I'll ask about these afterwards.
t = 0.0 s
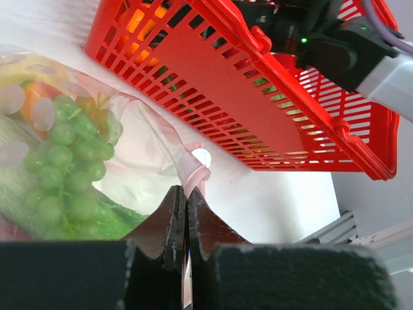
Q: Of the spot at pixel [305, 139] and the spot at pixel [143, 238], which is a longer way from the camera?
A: the spot at pixel [305, 139]
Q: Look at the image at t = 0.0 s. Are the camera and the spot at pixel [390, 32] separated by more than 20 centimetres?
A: yes
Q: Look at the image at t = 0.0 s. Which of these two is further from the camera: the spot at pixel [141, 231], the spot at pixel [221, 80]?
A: the spot at pixel [221, 80]
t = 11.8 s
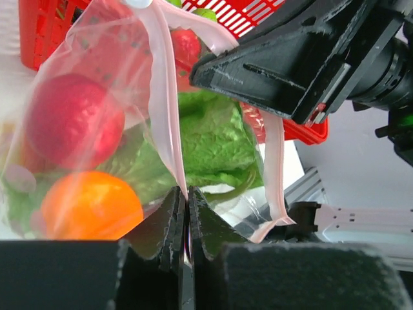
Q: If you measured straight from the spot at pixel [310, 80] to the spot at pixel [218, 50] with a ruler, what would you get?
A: approx. 6.7 centimetres
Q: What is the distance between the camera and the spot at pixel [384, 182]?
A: approx. 78.3 centimetres
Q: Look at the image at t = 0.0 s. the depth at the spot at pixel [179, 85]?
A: approx. 36.4 centimetres
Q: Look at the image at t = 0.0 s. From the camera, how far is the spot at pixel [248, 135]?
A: approx. 42.2 centimetres
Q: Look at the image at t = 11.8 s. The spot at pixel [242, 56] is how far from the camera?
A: approx. 17.6 centimetres
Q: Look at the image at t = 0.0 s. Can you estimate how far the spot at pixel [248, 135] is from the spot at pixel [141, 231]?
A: approx. 35.2 centimetres
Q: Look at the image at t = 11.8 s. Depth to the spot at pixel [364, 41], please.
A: approx. 18.2 centimetres
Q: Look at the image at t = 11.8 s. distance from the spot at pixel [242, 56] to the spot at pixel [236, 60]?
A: approx. 0.5 centimetres
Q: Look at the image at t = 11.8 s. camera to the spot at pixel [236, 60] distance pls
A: approx. 17.8 centimetres
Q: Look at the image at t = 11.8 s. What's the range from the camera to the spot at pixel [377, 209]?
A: approx. 53.7 centimetres
